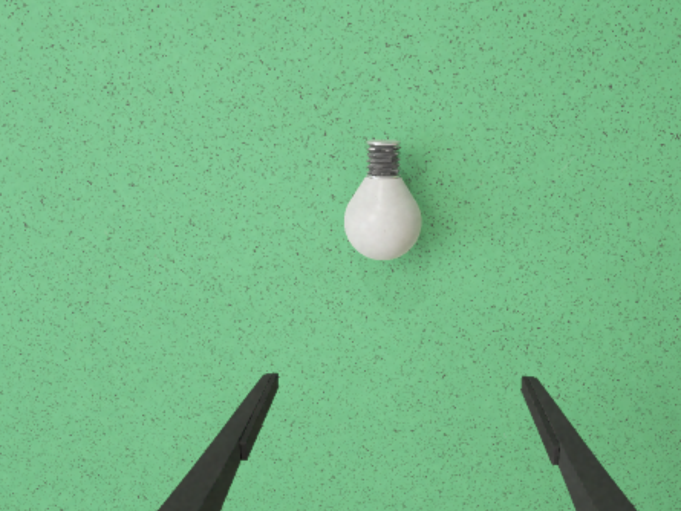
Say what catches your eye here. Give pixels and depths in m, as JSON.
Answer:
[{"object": "bulb", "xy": [383, 207], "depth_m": 0.248}]

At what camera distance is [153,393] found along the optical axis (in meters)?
0.333

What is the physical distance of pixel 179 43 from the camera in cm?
27.4

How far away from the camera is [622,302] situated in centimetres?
28.1

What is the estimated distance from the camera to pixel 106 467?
0.353 metres

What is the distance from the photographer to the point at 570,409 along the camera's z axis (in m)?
0.302

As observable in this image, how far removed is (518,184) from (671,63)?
9.0cm

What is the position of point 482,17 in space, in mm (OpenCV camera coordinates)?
(68, -113, 251)

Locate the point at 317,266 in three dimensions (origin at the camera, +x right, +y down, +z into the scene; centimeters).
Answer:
(-1.2, 0.6, 29.7)

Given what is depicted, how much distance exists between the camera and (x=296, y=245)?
0.969 ft

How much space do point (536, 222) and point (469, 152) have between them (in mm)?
51

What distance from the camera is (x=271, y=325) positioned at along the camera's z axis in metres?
0.311

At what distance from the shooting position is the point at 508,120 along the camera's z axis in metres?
0.263
